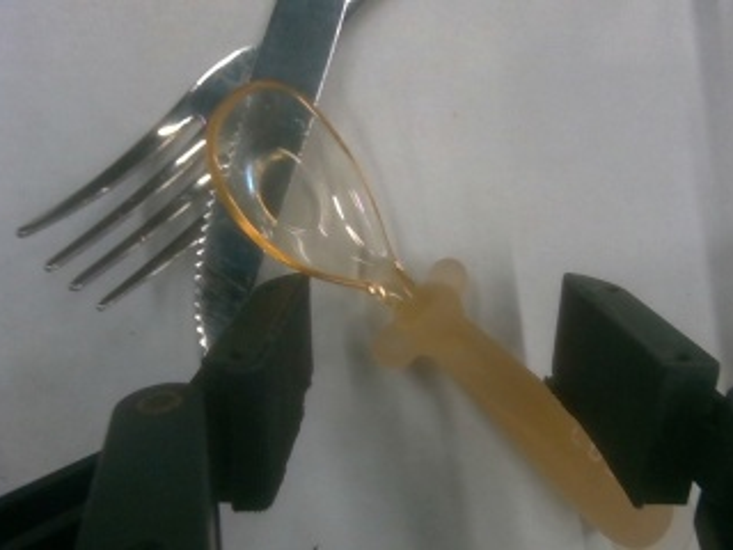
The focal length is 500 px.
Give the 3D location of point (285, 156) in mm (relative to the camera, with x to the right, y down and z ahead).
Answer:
(-18, -26, 109)

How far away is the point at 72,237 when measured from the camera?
107 millimetres

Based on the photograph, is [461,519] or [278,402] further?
[461,519]

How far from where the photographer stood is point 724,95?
12.5 cm

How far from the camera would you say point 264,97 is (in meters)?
0.11

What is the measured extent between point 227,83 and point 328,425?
78 millimetres

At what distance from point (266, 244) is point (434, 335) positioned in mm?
39

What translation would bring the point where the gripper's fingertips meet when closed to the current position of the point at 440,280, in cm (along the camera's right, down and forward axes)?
(0.3, -0.5, 0.1)

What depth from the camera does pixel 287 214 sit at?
0.11 m

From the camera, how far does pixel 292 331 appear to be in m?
0.08

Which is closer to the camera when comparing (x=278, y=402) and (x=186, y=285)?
(x=278, y=402)

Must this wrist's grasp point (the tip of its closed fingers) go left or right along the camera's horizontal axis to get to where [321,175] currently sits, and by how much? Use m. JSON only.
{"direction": "left", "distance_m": 0.024}

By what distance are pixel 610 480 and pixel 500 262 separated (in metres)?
0.05

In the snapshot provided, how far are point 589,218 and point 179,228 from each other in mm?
96

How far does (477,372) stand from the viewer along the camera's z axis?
10.5 cm

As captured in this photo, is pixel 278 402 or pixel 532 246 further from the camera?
pixel 532 246

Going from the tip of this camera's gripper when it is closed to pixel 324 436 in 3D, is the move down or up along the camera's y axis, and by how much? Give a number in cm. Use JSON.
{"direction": "down", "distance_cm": 3.0}

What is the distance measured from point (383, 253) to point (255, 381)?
0.184ft

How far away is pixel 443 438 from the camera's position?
116mm

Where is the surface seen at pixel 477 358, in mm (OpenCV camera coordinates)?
(24, 18, 105)

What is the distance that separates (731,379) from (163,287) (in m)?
0.14

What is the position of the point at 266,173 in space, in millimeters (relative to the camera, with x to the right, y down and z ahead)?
(-21, -22, 108)

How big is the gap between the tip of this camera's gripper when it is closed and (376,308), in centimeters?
1.2

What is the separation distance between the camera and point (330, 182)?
0.368ft

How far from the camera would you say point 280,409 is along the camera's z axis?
72 mm
